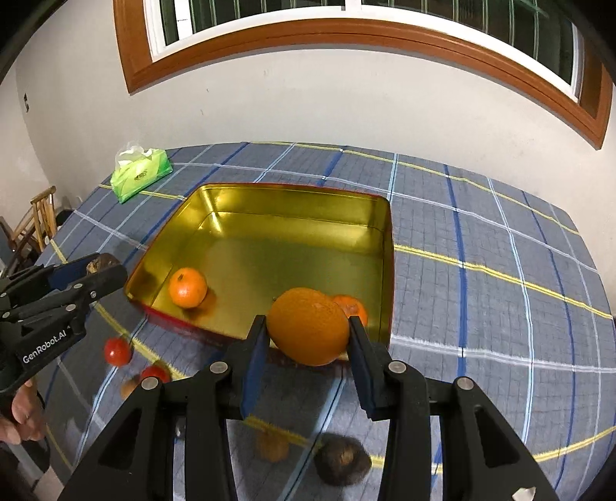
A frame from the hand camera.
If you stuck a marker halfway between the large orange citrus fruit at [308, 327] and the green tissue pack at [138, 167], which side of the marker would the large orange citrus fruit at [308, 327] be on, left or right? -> right
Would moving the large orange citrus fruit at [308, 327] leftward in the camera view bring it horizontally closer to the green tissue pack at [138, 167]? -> yes
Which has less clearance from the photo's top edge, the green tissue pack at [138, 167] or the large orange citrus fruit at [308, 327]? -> the green tissue pack
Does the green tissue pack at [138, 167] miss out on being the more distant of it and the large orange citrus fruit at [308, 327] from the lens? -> no
